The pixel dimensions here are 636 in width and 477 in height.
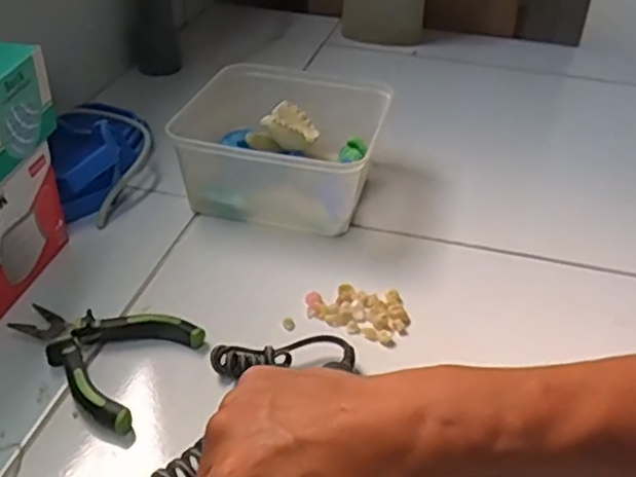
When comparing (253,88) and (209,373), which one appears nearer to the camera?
(209,373)

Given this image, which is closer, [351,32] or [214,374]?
[214,374]

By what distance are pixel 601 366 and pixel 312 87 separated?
0.38 m

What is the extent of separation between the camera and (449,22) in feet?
3.13

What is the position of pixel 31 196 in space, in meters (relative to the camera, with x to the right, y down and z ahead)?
(-0.192, -0.028, 0.457)

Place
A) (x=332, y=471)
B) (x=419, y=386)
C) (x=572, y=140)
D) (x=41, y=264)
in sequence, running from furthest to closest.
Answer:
(x=572, y=140)
(x=41, y=264)
(x=419, y=386)
(x=332, y=471)

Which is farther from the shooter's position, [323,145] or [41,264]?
[323,145]

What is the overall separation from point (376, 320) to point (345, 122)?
22.1cm

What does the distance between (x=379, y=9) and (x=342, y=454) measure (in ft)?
2.25

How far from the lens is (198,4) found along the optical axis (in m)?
0.96

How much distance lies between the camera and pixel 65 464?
366 mm

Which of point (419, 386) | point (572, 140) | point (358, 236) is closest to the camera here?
point (419, 386)

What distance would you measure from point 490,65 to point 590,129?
169mm

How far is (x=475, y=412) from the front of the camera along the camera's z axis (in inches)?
12.02

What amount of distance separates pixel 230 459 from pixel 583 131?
615mm

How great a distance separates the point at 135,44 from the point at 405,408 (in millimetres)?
584

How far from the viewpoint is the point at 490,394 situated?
31.2 centimetres

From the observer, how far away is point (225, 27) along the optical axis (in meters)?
0.91

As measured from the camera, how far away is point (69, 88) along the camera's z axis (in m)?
0.72

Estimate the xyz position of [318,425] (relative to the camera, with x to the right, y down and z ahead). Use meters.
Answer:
(0.000, 0.081, 0.296)

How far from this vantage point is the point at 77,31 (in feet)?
2.33

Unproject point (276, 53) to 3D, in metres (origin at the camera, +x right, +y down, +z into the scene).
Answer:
(-0.051, -0.230, 0.849)

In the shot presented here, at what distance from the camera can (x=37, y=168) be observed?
0.46m
